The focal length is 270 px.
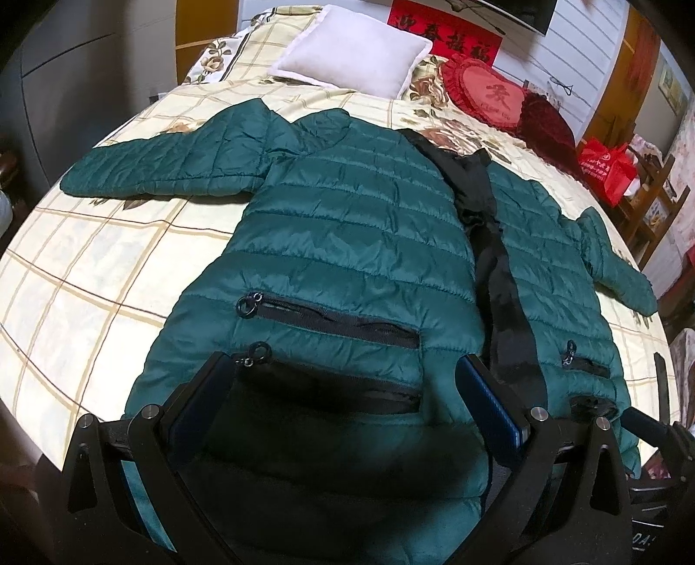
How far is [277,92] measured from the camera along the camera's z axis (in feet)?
1.708

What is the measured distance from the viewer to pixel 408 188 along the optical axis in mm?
278

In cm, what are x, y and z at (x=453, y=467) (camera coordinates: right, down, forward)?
(5.9, 9.8, 11.0)

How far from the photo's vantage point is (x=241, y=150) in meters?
0.252

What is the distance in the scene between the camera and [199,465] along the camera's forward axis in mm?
99

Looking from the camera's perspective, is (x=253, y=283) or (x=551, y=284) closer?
(x=253, y=283)

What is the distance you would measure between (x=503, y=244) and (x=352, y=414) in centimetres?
24.0

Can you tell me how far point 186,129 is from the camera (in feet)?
1.180

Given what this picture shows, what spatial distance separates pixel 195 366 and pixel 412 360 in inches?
5.10

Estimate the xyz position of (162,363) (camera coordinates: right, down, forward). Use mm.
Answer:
(-108, 47, 128)

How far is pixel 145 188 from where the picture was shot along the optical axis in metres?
0.234

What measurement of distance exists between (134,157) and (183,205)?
16.0 cm

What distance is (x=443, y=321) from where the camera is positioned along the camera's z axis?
17.5 cm

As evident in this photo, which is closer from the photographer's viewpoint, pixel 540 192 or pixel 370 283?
pixel 370 283

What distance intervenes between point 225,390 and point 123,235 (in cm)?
24.1

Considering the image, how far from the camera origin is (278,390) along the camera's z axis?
0.443 feet

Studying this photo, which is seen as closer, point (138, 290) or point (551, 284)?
point (138, 290)
